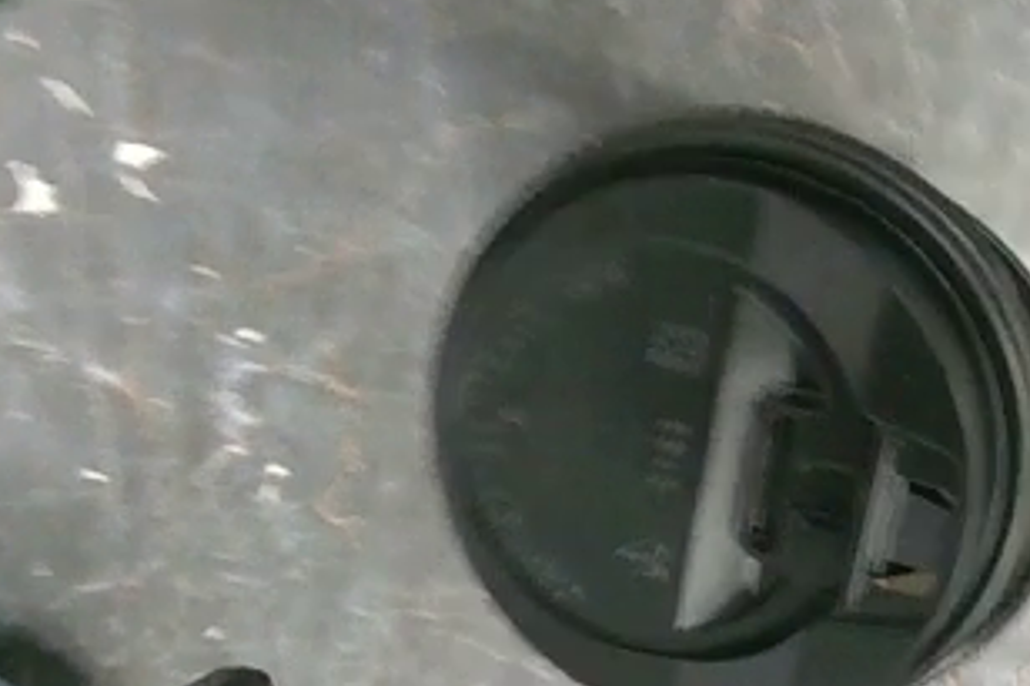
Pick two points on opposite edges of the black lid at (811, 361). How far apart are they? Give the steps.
Real size ≈ 8.4 cm
Opposite edges: (534, 640), (962, 211)
Size in the image = √((962 − 534)² + (640 − 211)²) = 606 px
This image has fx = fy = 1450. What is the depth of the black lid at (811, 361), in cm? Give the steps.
Distance = focal length × real size / size in the image = 1450 × 8.4 / 606 = 20.1 cm
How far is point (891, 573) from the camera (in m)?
0.19
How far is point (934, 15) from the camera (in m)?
0.27
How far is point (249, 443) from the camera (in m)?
0.32
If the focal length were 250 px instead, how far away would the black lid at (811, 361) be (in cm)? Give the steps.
Distance = focal length × real size / size in the image = 250 × 8.4 / 606 = 3.5 cm
